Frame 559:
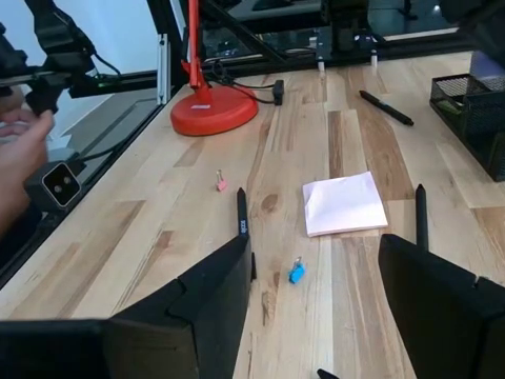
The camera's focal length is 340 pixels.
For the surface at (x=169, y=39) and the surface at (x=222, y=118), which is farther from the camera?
surface at (x=169, y=39)
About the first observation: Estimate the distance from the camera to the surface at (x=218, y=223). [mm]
367
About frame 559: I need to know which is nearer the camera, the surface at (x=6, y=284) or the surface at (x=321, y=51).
surface at (x=6, y=284)
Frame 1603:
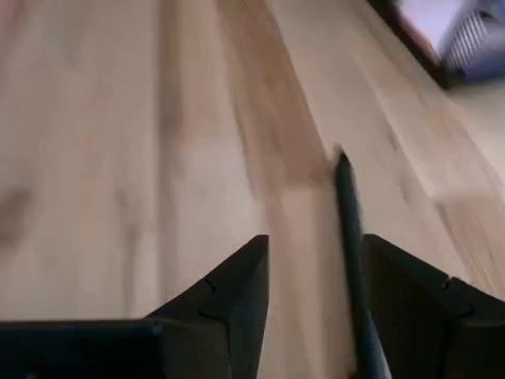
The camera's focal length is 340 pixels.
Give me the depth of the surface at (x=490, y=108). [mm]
203
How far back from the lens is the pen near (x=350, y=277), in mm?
143
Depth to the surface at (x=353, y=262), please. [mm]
146
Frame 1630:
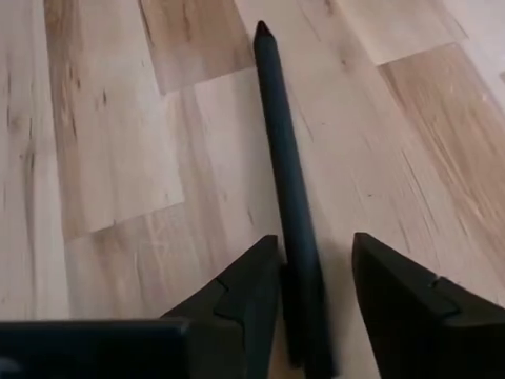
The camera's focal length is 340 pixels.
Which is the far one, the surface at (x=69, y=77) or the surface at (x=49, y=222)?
surface at (x=69, y=77)
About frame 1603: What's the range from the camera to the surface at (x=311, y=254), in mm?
151
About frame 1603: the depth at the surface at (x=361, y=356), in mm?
126
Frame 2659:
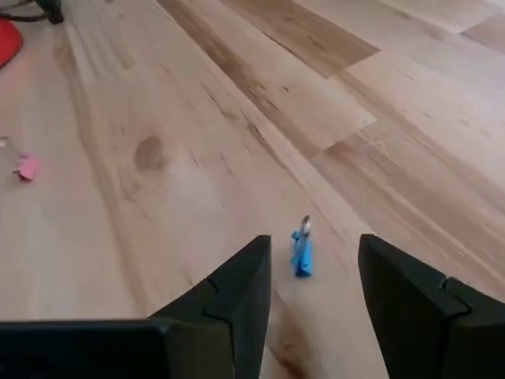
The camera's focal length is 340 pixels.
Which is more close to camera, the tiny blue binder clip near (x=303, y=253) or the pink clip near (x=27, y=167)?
tiny blue binder clip
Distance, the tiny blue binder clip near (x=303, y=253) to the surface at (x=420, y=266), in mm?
54
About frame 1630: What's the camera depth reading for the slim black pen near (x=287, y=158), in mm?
123
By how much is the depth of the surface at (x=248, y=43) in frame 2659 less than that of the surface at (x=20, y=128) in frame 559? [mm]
192
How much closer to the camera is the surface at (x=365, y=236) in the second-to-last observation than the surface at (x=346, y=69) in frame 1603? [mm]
127
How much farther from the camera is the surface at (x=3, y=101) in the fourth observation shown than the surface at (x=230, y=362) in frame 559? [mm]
190
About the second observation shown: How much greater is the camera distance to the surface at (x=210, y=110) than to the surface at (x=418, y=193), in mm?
37
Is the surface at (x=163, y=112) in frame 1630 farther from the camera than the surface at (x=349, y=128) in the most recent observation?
no
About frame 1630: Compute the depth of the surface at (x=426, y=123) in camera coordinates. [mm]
125
